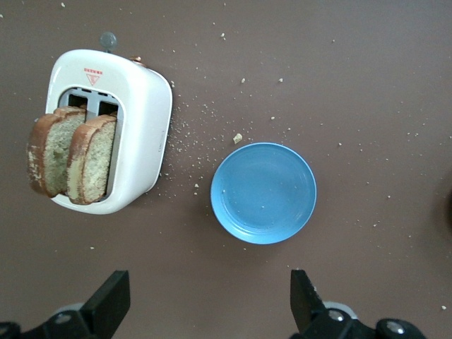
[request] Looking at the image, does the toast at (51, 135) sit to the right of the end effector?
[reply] no
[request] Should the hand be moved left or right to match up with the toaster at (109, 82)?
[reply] left
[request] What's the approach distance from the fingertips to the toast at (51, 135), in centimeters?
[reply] about 14.9 centimeters
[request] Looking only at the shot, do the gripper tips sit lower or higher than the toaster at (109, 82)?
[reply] lower
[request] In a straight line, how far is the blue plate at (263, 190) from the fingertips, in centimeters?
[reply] about 37.5 centimeters
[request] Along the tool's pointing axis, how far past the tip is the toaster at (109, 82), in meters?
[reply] about 0.198 meters
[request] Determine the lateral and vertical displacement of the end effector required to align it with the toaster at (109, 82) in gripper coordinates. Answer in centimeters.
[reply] left by 14.2 centimeters, then up by 16.0 centimeters
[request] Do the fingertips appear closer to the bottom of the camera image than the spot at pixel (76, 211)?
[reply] yes
